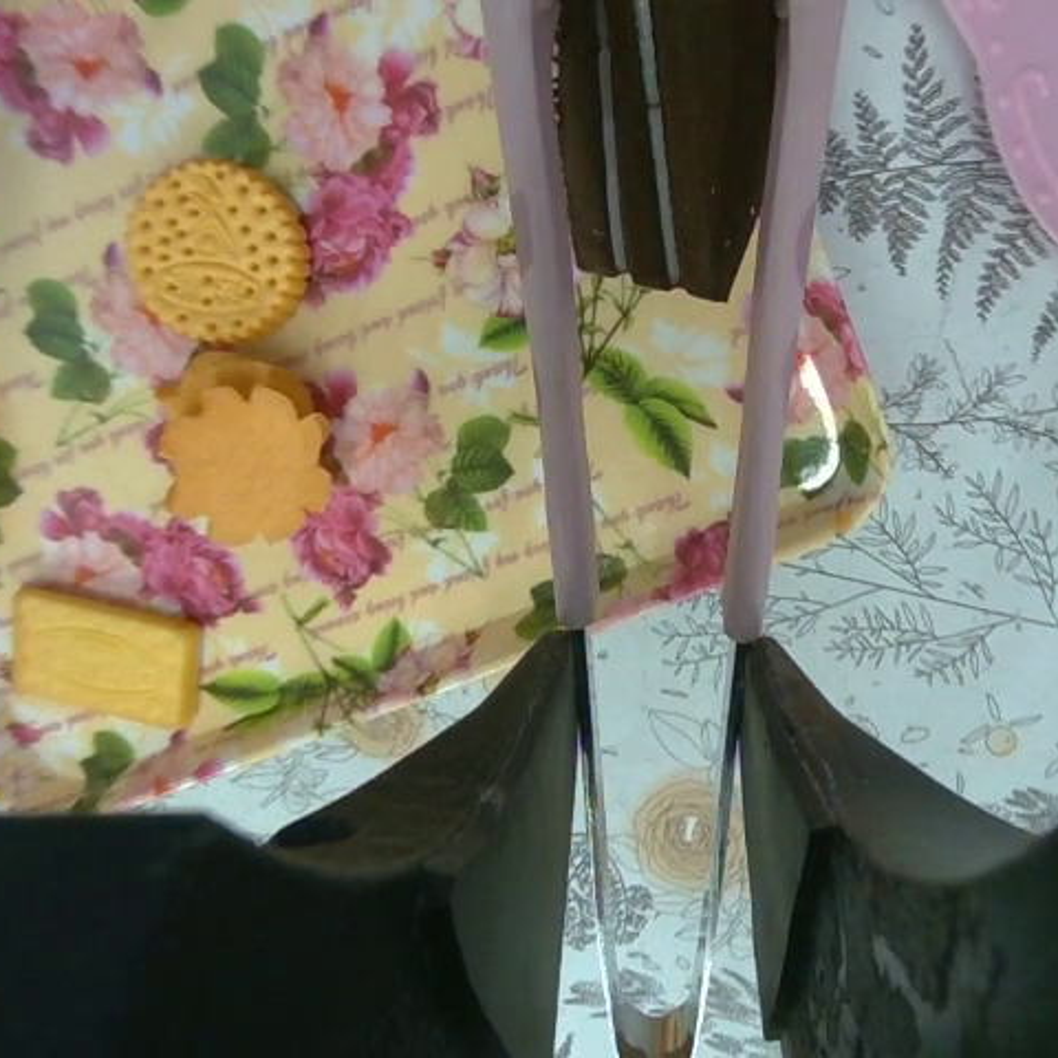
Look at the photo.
Work out how long the rectangular yellow biscuit is. In m, please. Leave out the unit.
0.057
Estimate how far the brown layered cake seen at x=666, y=60 lies from the rectangular yellow biscuit seen at x=109, y=660 in the physical scene. In m, please. Leave out the unit.
0.260
